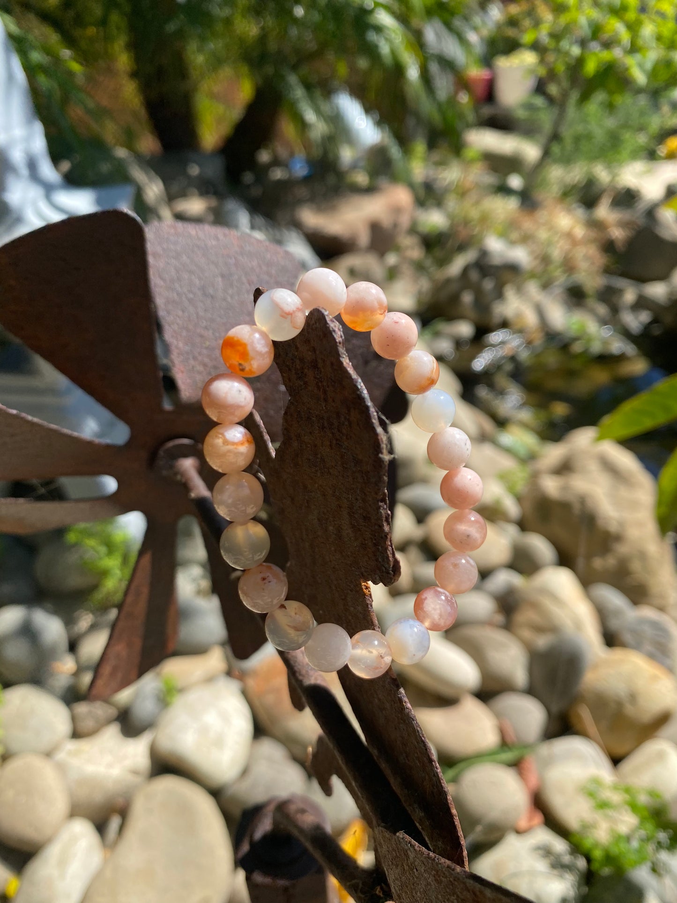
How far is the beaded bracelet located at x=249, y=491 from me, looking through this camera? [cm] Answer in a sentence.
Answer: That's 16.1 centimetres.
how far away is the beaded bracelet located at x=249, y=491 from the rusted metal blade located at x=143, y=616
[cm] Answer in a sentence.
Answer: They're about 8.6 centimetres apart.
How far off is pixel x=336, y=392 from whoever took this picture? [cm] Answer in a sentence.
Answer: That's 14.2 centimetres.
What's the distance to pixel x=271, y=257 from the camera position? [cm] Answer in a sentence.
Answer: Its depth is about 21.2 centimetres.
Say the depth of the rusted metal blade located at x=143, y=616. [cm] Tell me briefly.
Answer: Around 22.9 centimetres.
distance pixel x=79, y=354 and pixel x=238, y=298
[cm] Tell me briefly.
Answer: Just about 4.0 centimetres.
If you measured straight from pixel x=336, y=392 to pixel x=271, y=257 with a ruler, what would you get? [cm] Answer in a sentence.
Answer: I get 8.2 centimetres.
